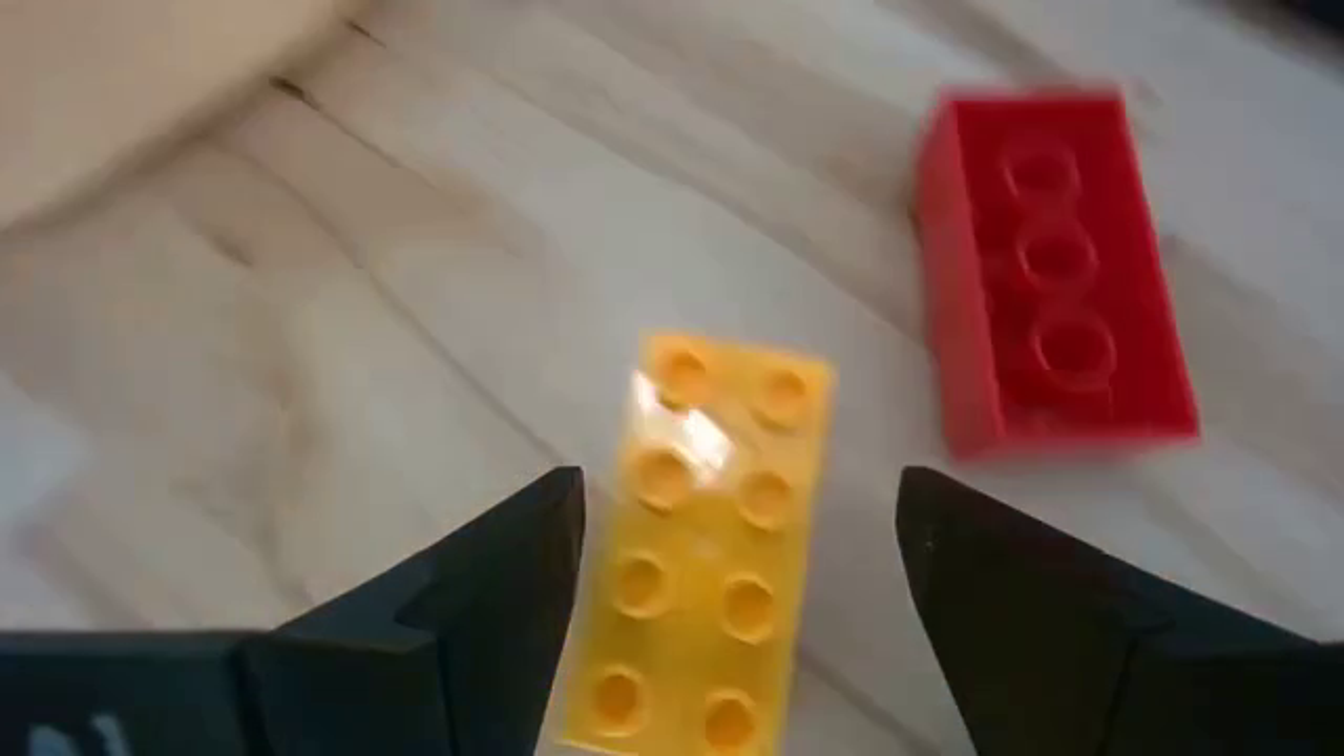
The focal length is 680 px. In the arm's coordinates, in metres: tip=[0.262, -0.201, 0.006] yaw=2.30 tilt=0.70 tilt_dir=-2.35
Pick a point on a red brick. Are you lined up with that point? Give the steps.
Red brick: at (1051, 276)
Where the gripper would land, going straight down: (747, 500)
Gap right in the image ≈ 0.050 m
Gap up in the image ≈ 0.035 m
Image right, in the arm's axes = (cos(yaw), sin(yaw)) = (cos(2.30), sin(2.30)) = (-0.666, 0.746)
Image up, in the arm's axes = (-sin(yaw), cos(yaw)) = (-0.746, -0.666)
Move = gap right × image right + gap up × image up = 0.050 × (-0.666, 0.746) + 0.035 × (-0.746, -0.666) = (-0.059, 0.014) m
Target = tip + move = (0.262, -0.201) + (-0.059, 0.014) = (0.203, -0.187) m
Length of the move = √((-0.059)² + 0.014²) = 0.061 m
Lined up (within 0.02 m)? 0.061 ≥ 0.02, so no
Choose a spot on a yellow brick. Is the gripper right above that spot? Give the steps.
Yellow brick: at (704, 551)
Where the gripper would land, going straight down: (747, 500)
Gap right in the image ≈ -0.007 m
Gap up in the image ≈ -0.008 m
Image right, in the arm's axes = (cos(yaw), sin(yaw)) = (cos(2.30), sin(2.30)) = (-0.666, 0.746)
Image up, in the arm's axes = (-sin(yaw), cos(yaw)) = (-0.746, -0.666)
Move = gap right × image right + gap up × image up = -0.007 × (-0.666, 0.746) + (-0.008) × (-0.746, -0.666) = (0.011, 0.000) m
Target = tip + move = (0.262, -0.201) + (0.011, 0.000) = (0.273, -0.201) m
Length of the move = √(0.011² + 0.000²) = 0.011 m
Lined up (within 0.02 m)? 0.011 < 0.02, so yes
